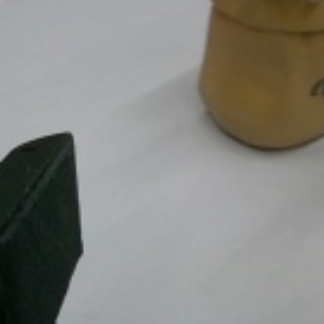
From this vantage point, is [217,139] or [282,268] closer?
[282,268]

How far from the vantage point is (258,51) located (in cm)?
22.4

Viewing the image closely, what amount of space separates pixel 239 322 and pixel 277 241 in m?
0.042

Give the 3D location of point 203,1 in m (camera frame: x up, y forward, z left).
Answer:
(0.120, 0.395, -0.032)

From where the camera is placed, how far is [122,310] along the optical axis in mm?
185

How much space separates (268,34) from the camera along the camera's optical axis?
217 millimetres

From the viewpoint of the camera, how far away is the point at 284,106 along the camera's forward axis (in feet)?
0.763

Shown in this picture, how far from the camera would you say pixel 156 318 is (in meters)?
0.182

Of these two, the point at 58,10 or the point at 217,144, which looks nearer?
the point at 217,144

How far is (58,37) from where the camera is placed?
0.361 m

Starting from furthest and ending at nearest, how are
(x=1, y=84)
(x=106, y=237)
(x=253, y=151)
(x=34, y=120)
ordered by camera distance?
(x=1, y=84)
(x=34, y=120)
(x=253, y=151)
(x=106, y=237)

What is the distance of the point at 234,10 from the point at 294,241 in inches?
3.94

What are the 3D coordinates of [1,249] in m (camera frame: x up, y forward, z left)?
(-0.012, 0.071, 0.022)

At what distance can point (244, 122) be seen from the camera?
24.3 centimetres

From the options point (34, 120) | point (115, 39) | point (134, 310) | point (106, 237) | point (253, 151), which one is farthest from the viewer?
point (115, 39)

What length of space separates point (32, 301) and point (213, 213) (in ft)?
0.481

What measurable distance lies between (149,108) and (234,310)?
5.43 inches

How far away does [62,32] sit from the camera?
14.44 inches

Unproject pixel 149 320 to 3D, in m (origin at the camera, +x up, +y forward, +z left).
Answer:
(-0.056, 0.181, 0.004)

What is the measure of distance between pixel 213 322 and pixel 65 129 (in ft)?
0.458

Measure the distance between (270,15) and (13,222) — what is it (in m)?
0.166

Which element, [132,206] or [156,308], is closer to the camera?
[156,308]

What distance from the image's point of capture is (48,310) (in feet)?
0.286
